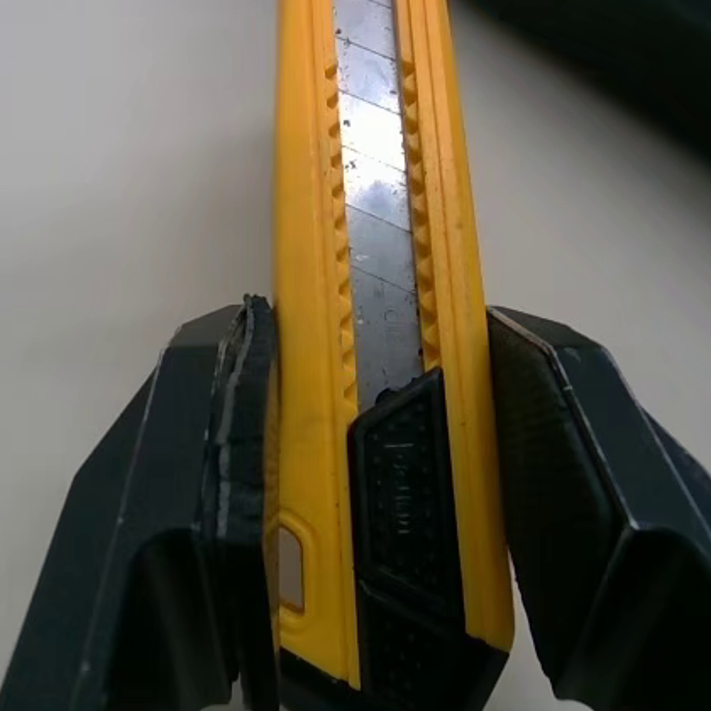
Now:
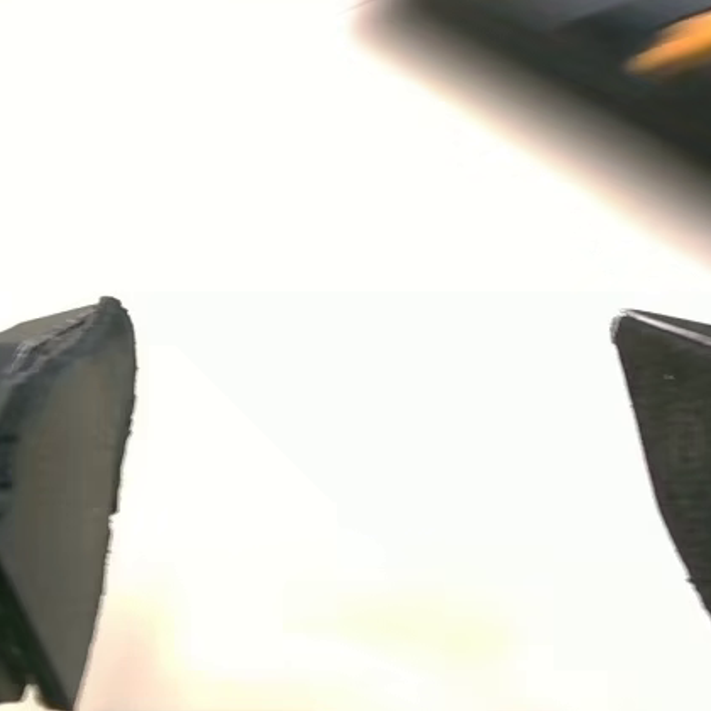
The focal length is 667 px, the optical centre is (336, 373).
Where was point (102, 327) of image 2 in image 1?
on the gripper
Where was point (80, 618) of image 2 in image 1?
on the gripper
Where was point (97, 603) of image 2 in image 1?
on the gripper
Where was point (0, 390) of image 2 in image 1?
on the gripper
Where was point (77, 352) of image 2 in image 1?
on the gripper
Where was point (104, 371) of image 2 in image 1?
on the gripper
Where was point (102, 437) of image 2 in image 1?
on the gripper
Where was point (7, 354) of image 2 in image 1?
on the gripper
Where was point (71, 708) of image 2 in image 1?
on the gripper
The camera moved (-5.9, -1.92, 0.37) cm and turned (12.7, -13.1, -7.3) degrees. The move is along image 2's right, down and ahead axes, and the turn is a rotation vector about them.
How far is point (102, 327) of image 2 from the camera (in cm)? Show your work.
Match in image 1: it moves with the camera, so can't triangulate
Estimated depth: about 8.4 cm
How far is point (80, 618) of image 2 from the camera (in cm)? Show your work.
Match in image 1: it moves with the camera, so can't triangulate
Estimated depth: about 7.1 cm
